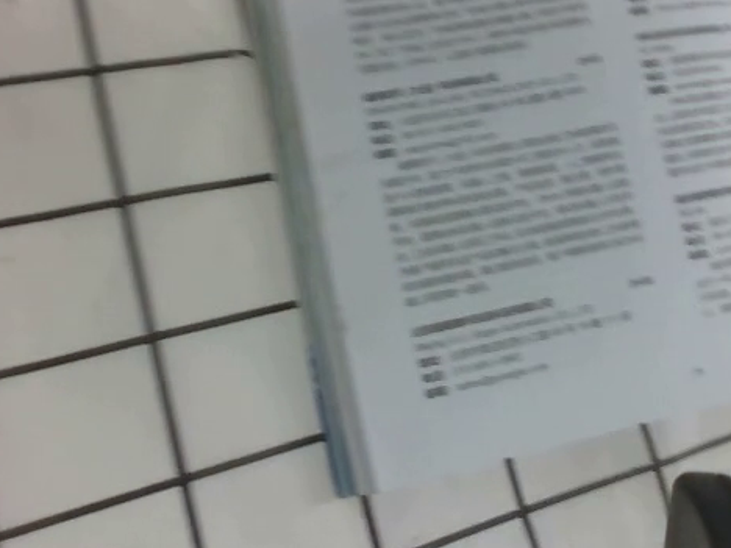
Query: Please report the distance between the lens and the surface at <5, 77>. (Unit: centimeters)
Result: 28.7 cm.
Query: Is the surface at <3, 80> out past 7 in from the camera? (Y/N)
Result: Y.
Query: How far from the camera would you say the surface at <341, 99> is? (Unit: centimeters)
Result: 32.5 cm.
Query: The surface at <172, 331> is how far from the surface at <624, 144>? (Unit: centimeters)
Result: 18.1 cm.
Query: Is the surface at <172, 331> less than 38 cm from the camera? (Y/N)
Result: Y.
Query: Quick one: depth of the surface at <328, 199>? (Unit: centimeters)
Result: 31.3 cm.
